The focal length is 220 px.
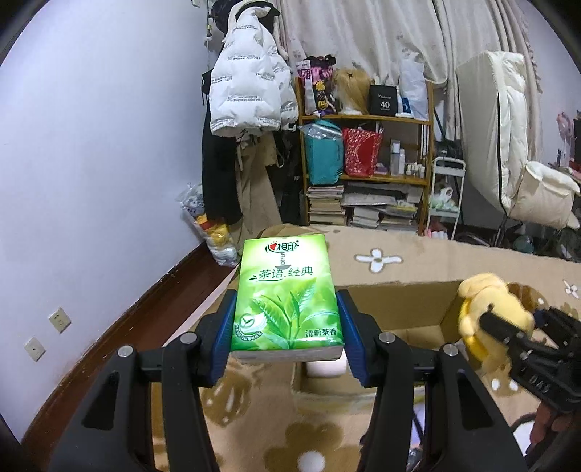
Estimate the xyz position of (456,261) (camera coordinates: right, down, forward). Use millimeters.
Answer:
(432, 62, 452)

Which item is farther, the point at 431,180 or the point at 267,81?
the point at 431,180

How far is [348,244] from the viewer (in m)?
0.571

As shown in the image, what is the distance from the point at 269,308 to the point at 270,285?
1.3 centimetres

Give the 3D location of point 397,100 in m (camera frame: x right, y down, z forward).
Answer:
(0.558, -0.691, 0.877)

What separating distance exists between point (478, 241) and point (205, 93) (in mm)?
1836

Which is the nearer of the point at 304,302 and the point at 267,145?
the point at 304,302

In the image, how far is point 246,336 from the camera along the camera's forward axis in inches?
3.75

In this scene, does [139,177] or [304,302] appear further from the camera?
[139,177]

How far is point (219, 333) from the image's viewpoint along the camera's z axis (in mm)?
80

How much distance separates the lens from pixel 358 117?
3.166 feet

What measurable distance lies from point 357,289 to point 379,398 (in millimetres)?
238

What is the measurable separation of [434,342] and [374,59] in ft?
4.342

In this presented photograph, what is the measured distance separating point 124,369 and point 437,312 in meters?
0.389

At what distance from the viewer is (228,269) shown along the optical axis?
1.285 metres

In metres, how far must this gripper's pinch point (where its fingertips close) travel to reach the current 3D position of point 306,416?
0.222

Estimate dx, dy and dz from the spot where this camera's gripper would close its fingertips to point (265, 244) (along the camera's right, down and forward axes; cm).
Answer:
(-1.3, -3.1, 0.4)

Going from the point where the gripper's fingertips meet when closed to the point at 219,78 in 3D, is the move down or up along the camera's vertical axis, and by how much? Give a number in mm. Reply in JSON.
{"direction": "up", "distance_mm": 675}

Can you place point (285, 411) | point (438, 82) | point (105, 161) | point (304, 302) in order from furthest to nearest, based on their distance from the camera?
point (438, 82)
point (105, 161)
point (285, 411)
point (304, 302)

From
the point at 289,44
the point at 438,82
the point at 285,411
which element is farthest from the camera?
the point at 289,44

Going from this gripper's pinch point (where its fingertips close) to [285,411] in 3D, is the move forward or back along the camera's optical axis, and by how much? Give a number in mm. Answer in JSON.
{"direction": "forward", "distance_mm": 100}

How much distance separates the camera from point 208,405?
0.792 ft

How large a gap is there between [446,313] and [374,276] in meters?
0.179

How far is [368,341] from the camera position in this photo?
0.073 meters

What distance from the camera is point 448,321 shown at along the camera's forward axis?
0.916 feet

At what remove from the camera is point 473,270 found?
0.409 meters

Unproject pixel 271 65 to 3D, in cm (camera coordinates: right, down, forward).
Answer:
(-7.1, -75.0, 76.9)
